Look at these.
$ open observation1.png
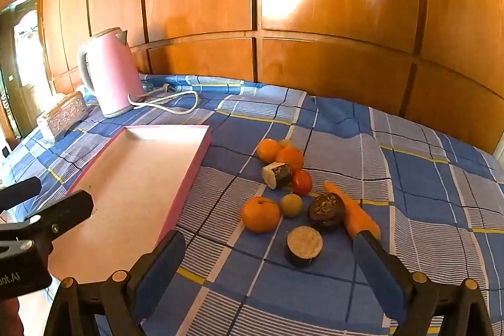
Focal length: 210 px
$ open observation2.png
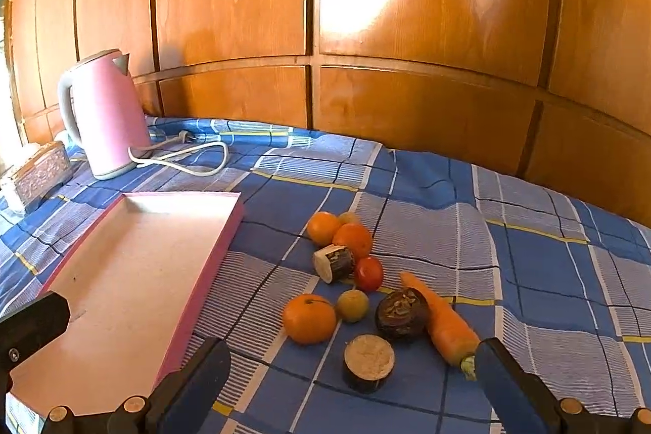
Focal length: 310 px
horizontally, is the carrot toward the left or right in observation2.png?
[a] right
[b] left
[a] right
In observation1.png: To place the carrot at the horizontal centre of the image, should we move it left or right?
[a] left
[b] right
[a] left
